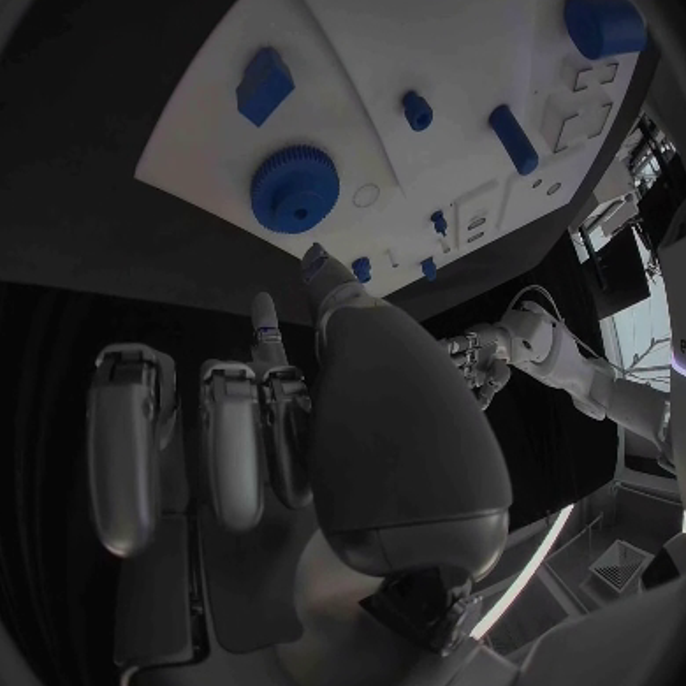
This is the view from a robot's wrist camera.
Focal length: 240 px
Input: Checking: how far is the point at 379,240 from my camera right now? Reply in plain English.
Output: The estimated depth of the point at 379,240 from the camera is 24.3 centimetres.
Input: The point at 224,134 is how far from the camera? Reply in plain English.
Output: The point at 224,134 sits 9.3 centimetres from the camera.
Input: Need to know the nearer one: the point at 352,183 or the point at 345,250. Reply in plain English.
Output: Comparing the point at 352,183 with the point at 345,250, the nearer to the camera is the point at 352,183.
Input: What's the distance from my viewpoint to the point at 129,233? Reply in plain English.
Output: From the lens, the point at 129,233 is about 11.7 centimetres away.
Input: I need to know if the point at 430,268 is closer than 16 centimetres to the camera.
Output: no
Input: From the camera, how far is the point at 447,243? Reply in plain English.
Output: The camera sees the point at 447,243 at a depth of 27.5 centimetres.
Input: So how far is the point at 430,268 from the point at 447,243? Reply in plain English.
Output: Going straight from the point at 430,268 to the point at 447,243 covers 5.0 centimetres.
